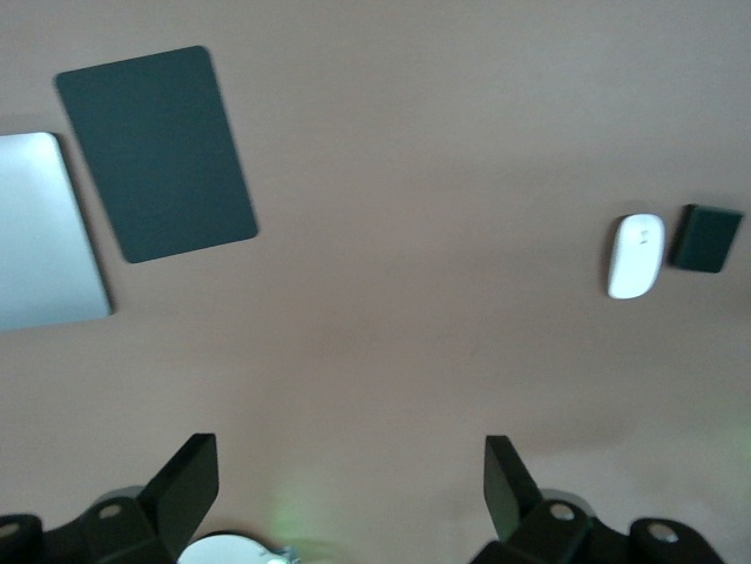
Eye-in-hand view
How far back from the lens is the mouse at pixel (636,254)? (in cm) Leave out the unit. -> 57.6
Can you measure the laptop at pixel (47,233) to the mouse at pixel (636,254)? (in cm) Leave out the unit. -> 70.3
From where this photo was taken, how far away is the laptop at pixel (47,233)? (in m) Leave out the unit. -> 0.505
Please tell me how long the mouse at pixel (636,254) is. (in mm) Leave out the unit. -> 111
